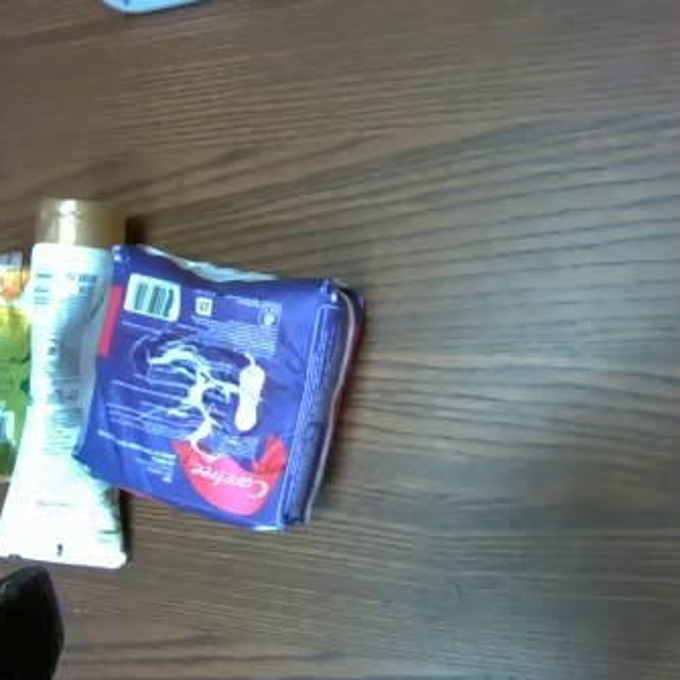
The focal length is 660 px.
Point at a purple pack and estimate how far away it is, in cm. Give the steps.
Location: (218, 406)
Opposite edges: (96, 364), (335, 413)
Apparent size = √((335 - 96)² + (413 - 364)²) = 244 px
Actual size ≈ 12.8 cm
Depth = focal length × actual size / apparent size = 660 × 12.8 / 244 = 34.6 cm
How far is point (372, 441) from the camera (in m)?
0.358
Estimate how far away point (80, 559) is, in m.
0.384
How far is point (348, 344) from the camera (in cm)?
33.9
